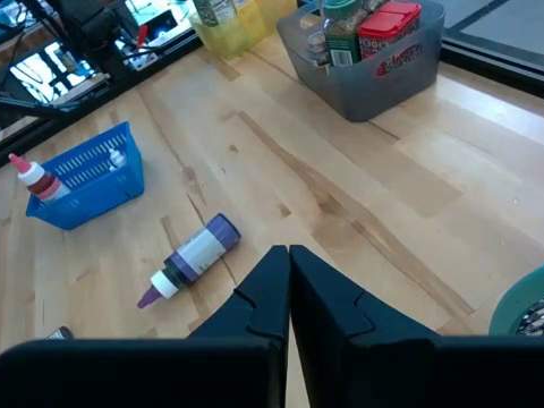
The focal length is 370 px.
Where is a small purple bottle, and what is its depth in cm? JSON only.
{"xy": [214, 239], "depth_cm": 36.1}
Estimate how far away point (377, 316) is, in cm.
6.4
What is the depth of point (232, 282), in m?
0.357
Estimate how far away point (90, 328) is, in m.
0.382
